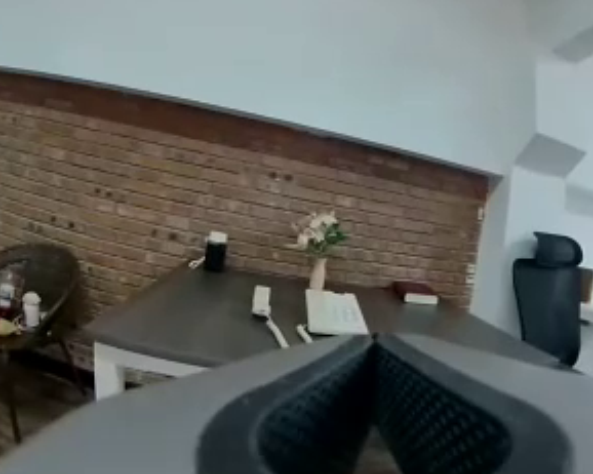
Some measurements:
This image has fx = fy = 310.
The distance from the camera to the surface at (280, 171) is 140 cm.
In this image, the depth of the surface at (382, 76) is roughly 124 cm.
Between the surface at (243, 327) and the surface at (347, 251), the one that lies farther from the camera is the surface at (347, 251).
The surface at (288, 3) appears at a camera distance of 118 cm.
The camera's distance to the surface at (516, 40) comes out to 126 cm.
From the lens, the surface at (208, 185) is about 139 cm away.
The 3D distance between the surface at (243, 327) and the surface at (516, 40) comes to 199 cm.
